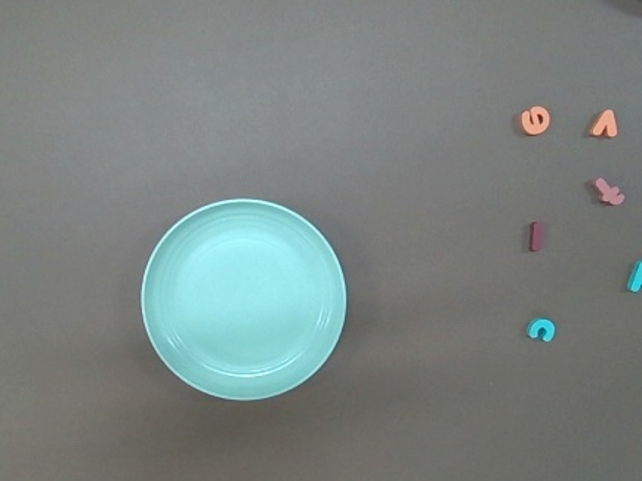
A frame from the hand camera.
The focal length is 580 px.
Query: Can the hand, opened 15 centimetres, get around the green plate?
(A) Yes (B) No
Result: B
